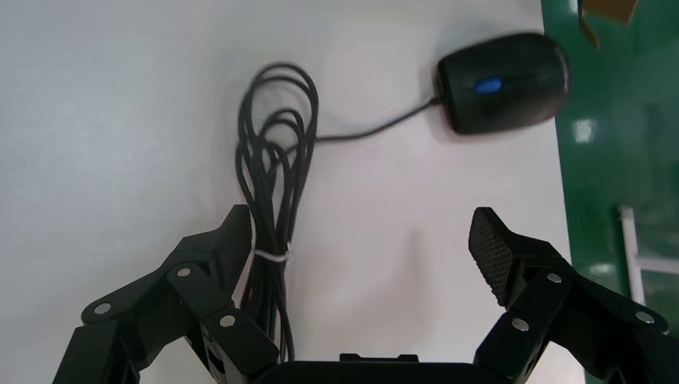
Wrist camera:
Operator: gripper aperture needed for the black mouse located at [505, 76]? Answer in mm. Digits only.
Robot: 55
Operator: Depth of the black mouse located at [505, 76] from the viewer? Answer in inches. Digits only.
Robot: 8.1
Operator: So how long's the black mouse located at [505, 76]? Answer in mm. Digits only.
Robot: 81
